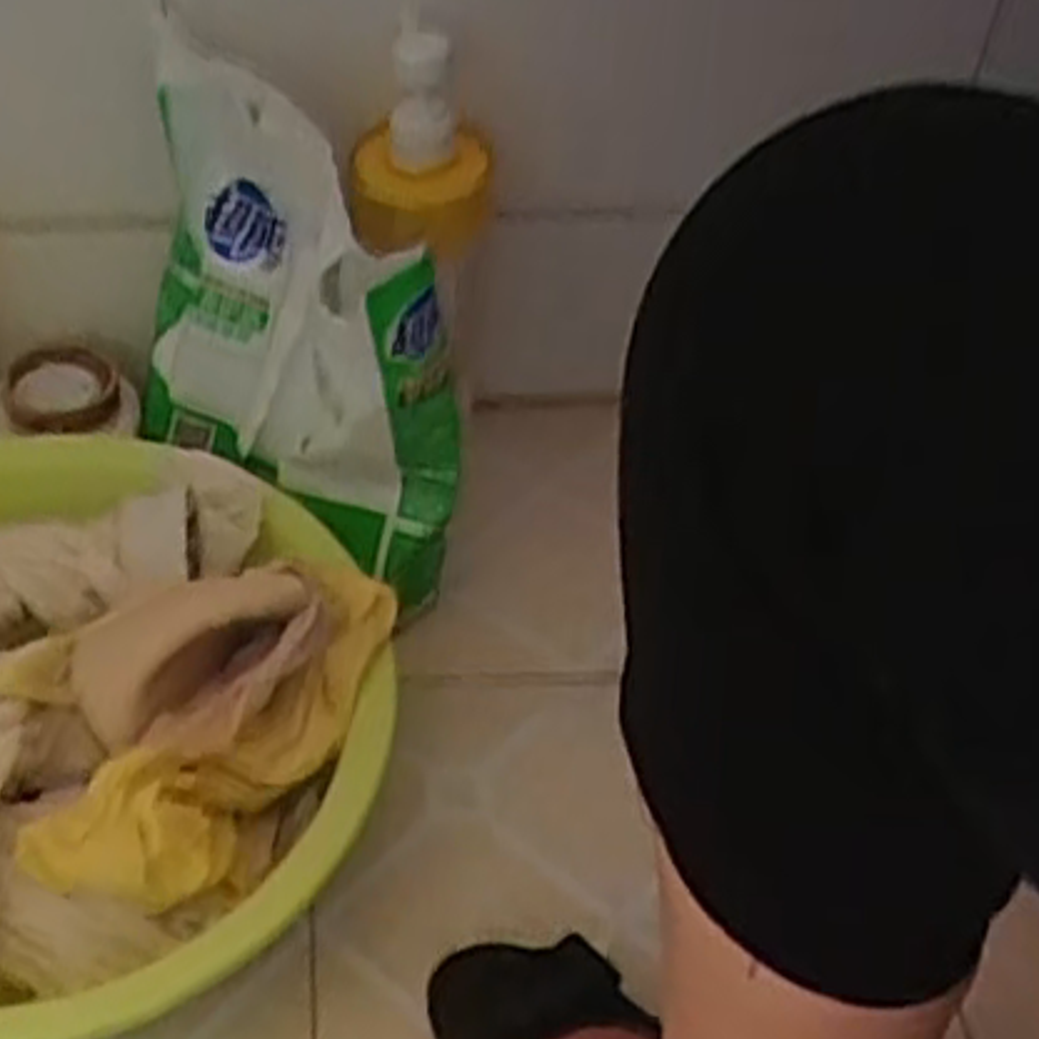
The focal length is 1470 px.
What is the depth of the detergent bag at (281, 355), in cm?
81.3
